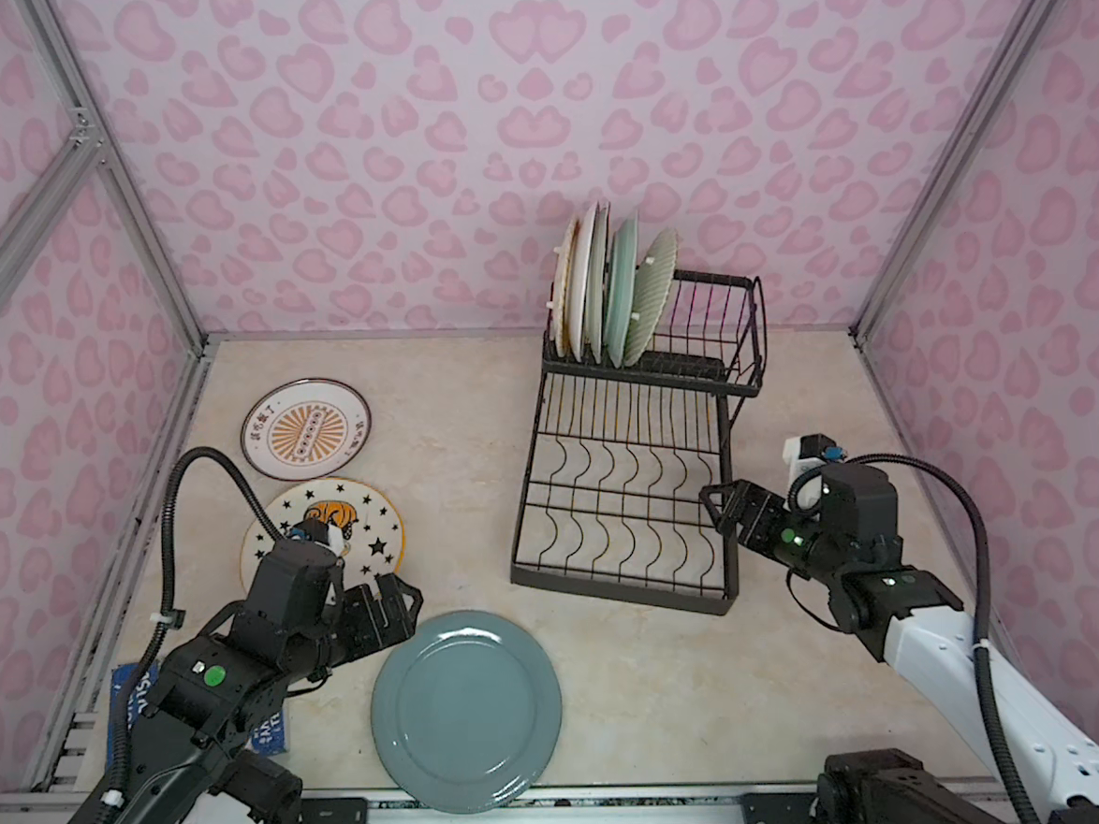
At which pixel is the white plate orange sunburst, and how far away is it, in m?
(297, 428), 1.094 m
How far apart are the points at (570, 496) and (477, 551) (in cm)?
15.2
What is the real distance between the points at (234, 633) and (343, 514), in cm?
41.3
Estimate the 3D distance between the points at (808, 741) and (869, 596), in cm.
31.1
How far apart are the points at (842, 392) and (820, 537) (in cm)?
52.1
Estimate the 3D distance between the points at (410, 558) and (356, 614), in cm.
28.4
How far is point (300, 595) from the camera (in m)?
0.58
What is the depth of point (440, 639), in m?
0.88
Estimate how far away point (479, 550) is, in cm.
96.5
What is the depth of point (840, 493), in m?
0.66
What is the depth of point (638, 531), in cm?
96.0
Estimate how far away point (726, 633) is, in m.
0.89
